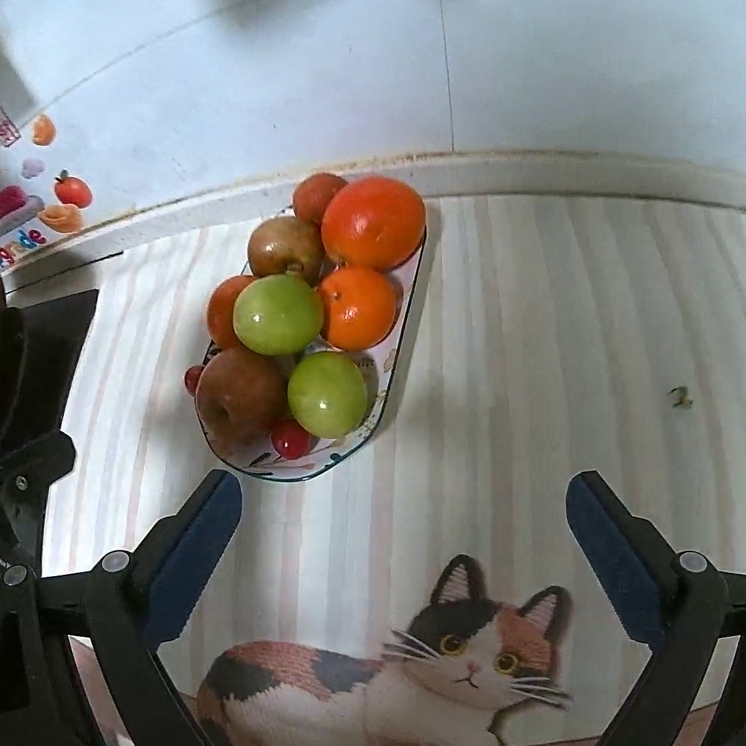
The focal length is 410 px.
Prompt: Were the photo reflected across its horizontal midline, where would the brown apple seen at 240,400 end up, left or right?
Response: left

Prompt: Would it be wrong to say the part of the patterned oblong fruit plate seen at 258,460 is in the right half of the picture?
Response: yes

